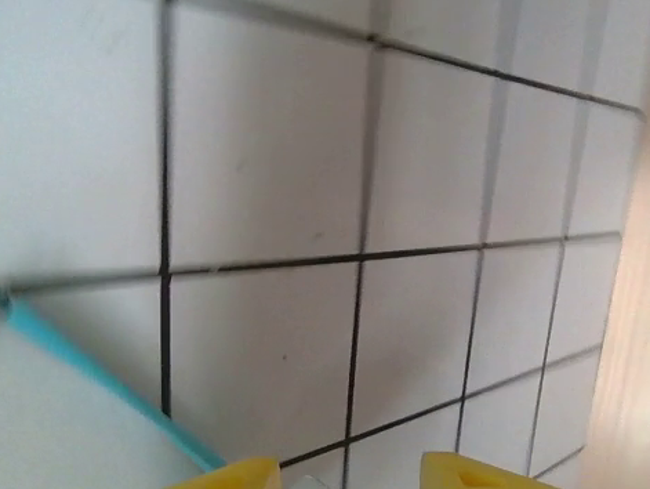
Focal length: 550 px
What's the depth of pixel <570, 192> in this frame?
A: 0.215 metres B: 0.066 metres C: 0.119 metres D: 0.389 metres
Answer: D
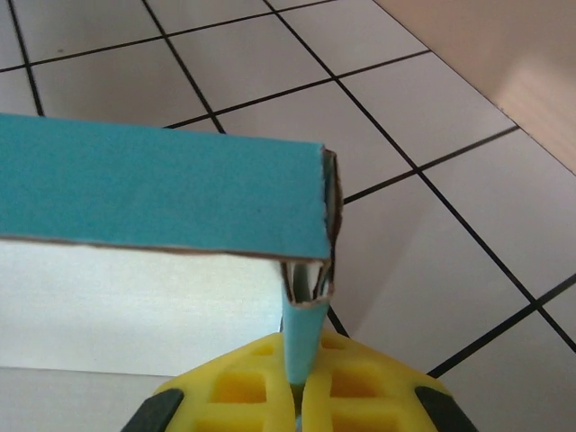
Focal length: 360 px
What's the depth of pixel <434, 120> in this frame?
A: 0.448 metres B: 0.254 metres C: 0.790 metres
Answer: B
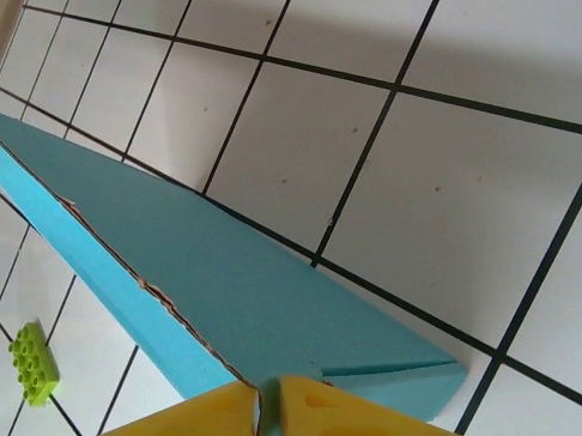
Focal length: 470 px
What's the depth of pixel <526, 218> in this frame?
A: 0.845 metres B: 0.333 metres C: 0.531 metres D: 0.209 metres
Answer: D
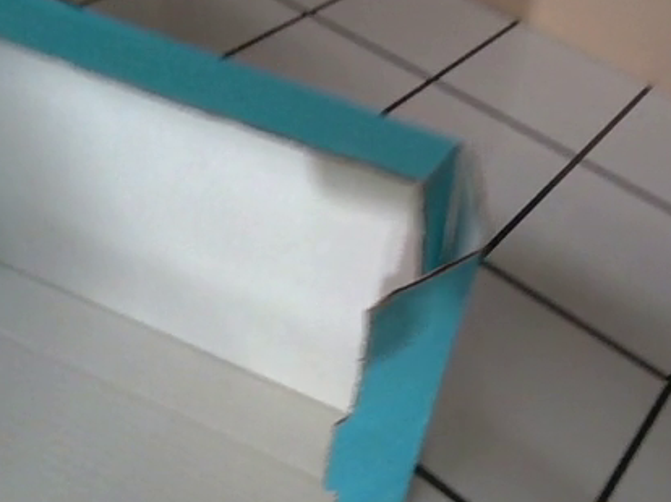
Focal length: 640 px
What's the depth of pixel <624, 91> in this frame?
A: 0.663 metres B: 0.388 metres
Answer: B
